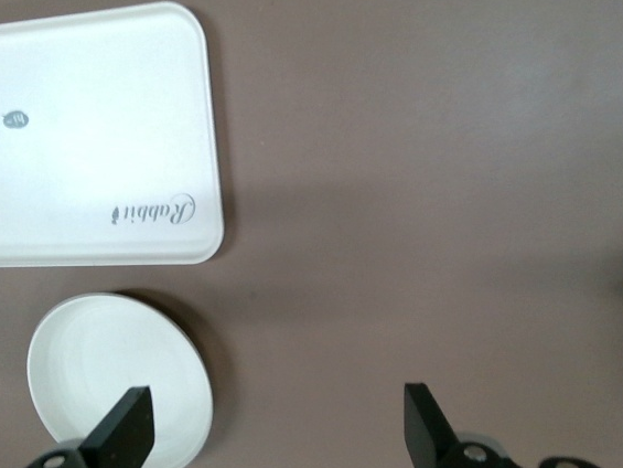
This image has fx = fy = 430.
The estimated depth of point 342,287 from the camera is 0.371 m.
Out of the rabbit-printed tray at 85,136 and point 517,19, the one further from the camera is the rabbit-printed tray at 85,136.
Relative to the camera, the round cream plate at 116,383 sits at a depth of 0.433 m.
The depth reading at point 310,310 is 0.381 m.
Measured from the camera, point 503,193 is 0.334 m away.
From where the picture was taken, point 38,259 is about 0.418 m away.
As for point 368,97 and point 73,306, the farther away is point 73,306.
